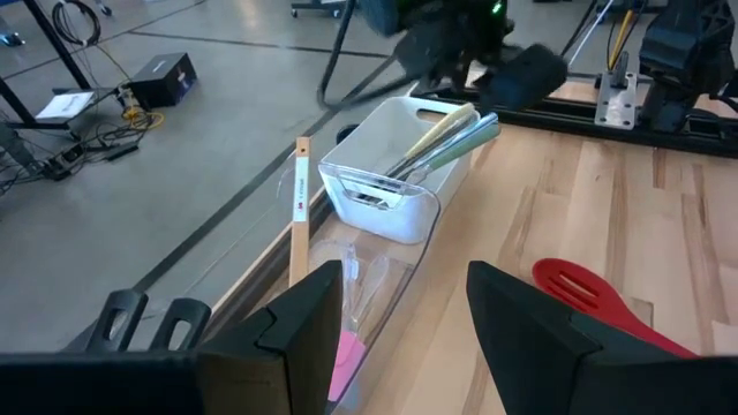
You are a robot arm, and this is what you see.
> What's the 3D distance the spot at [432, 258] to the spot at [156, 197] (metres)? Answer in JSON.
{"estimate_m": 2.030}
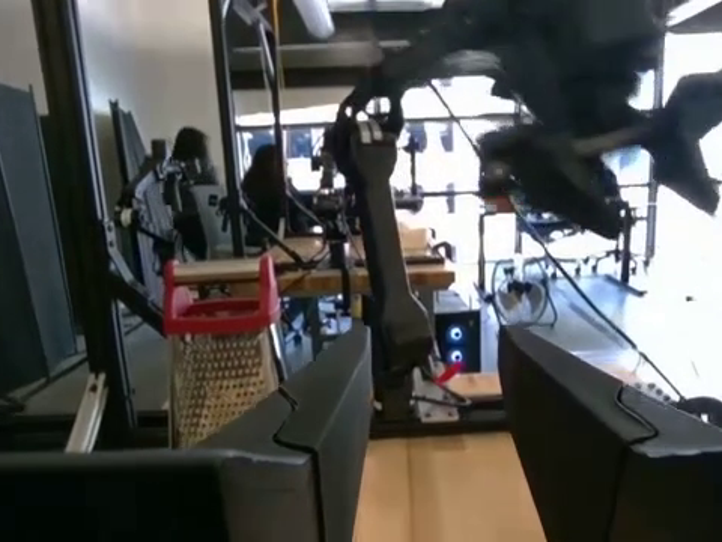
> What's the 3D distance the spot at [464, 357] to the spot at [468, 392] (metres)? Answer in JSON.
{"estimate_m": 1.748}
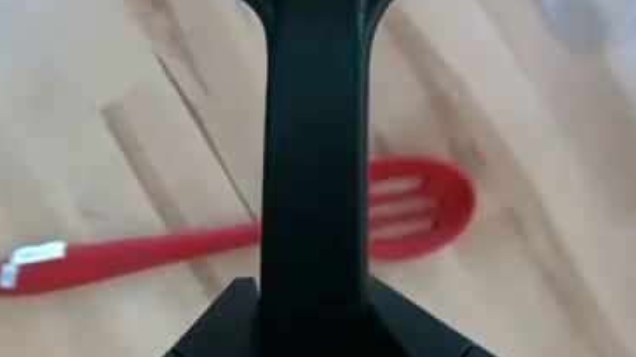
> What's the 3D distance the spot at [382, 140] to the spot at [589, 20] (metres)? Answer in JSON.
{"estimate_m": 0.140}
